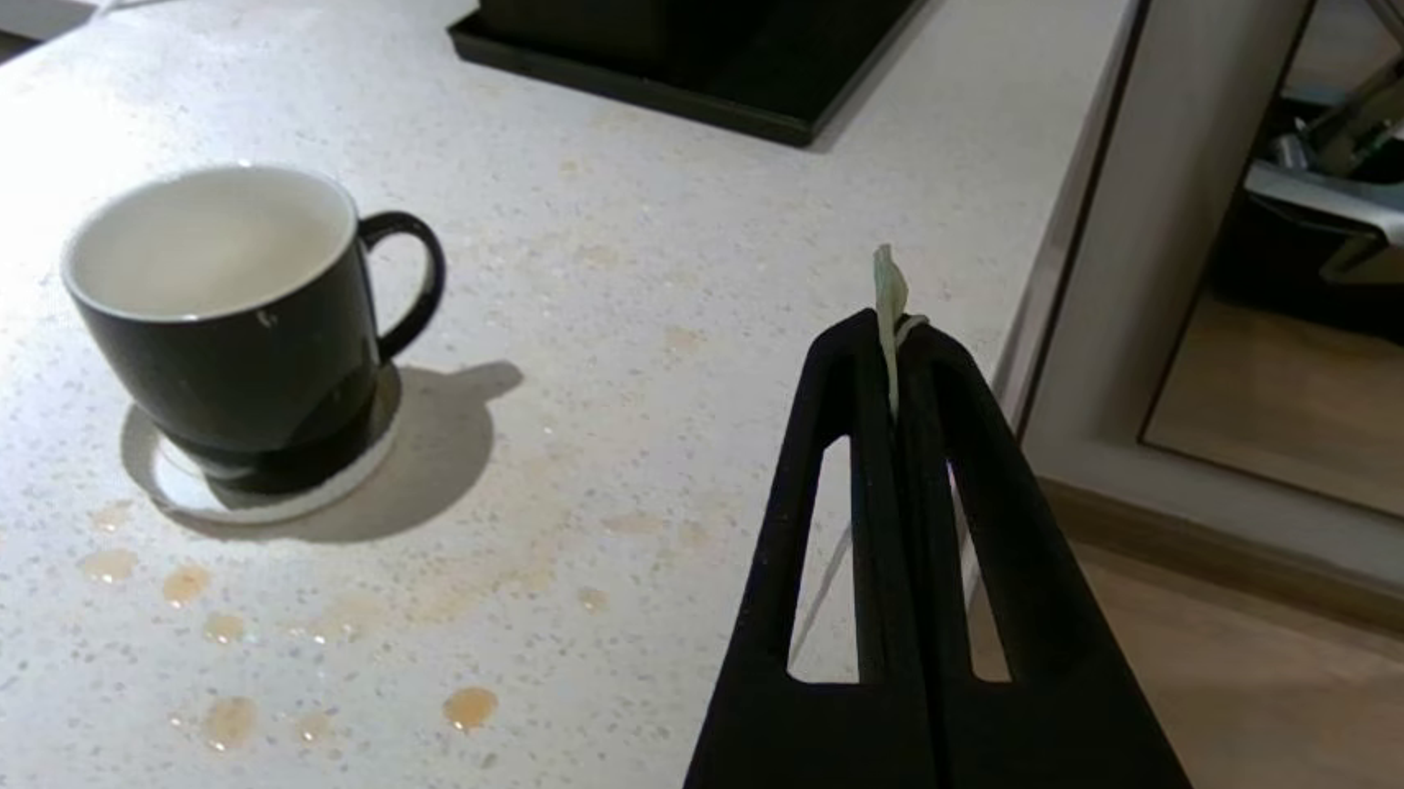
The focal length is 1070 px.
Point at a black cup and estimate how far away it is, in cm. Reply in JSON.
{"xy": [220, 327], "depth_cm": 32.9}
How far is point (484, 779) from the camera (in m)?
0.328
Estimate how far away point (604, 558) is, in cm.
39.0
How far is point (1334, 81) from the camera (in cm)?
192.5
